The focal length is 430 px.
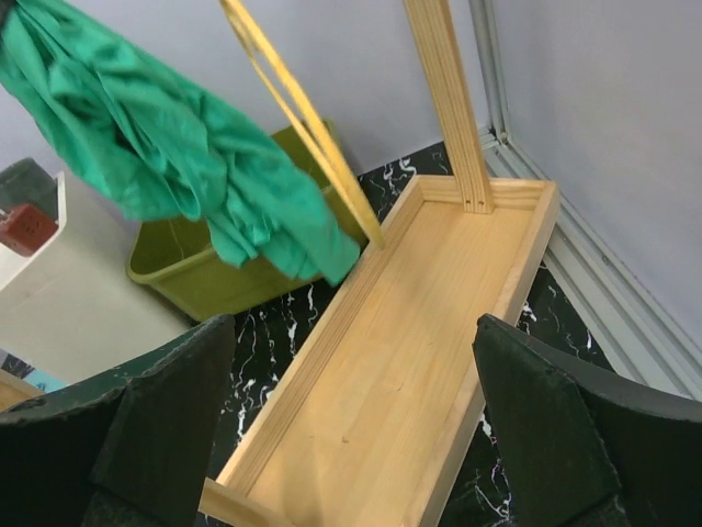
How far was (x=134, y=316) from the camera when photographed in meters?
0.680

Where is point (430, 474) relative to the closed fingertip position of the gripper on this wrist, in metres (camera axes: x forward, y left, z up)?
(0.267, -0.075, -0.182)

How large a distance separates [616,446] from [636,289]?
578mm

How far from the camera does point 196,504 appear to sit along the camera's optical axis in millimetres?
116

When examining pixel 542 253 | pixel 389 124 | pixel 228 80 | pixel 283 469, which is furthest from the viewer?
pixel 389 124

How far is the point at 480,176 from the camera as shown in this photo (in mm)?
632

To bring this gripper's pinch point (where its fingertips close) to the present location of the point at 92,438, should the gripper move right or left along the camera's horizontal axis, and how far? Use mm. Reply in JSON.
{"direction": "left", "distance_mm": 42}

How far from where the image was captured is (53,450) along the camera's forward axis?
0.202ft

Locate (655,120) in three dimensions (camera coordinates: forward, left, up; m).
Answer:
(0.428, -0.303, 0.149)

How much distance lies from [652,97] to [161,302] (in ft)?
2.368

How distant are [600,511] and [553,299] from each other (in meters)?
0.518

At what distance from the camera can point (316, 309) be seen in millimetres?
695

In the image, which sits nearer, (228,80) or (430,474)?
(430,474)

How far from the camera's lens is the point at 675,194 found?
441 mm

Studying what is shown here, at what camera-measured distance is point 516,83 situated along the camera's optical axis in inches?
28.54

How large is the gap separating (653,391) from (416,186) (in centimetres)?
67.2

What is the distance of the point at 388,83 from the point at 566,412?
80.6cm

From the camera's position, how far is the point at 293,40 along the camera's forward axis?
72.1cm

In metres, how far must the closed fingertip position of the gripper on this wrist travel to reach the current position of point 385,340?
0.456

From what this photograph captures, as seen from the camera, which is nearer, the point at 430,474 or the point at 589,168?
the point at 430,474

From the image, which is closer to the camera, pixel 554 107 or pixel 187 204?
pixel 187 204

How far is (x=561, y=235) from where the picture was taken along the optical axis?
0.628 metres

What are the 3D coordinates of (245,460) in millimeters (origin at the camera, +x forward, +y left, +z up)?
(511, 132, -230)

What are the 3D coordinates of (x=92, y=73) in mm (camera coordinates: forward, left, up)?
(398, 246, 183)

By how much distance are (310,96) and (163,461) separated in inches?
30.82

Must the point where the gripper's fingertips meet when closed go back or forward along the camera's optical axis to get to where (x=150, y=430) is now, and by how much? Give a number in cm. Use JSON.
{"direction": "back", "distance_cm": 5.9}

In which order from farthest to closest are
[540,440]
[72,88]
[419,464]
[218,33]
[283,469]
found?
1. [218,33]
2. [283,469]
3. [419,464]
4. [72,88]
5. [540,440]
